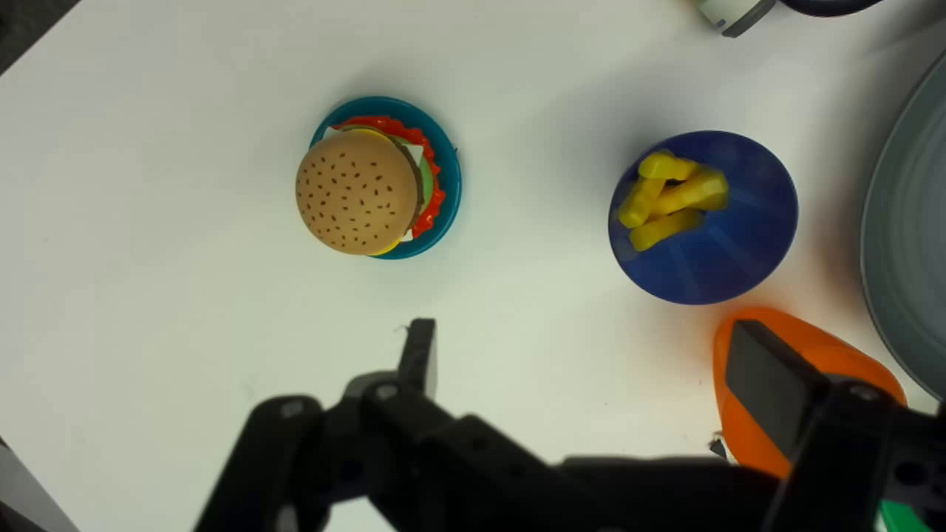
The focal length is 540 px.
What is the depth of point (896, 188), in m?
0.28
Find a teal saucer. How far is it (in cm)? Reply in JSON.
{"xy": [450, 177], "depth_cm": 31.9}
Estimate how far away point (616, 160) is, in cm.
31.1
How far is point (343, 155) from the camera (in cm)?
27.2
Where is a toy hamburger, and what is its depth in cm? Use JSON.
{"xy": [356, 194], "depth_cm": 27.4}
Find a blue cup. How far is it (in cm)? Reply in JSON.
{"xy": [732, 252], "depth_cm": 27.0}
